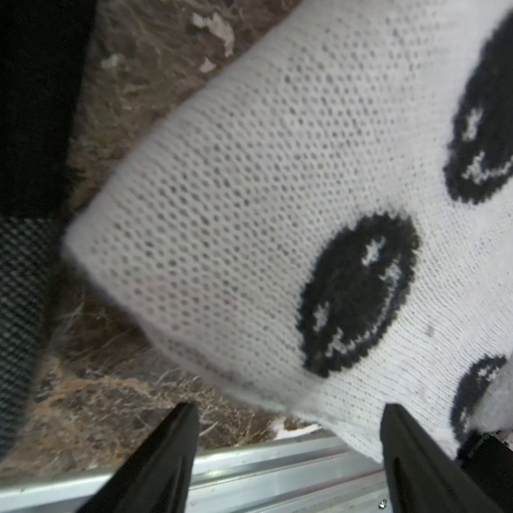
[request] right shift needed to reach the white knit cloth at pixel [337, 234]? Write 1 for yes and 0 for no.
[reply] 1
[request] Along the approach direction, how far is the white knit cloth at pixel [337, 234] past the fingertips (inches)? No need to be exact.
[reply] 1
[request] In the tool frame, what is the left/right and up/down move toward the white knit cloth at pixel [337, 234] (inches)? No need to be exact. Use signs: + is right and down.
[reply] 1, -2
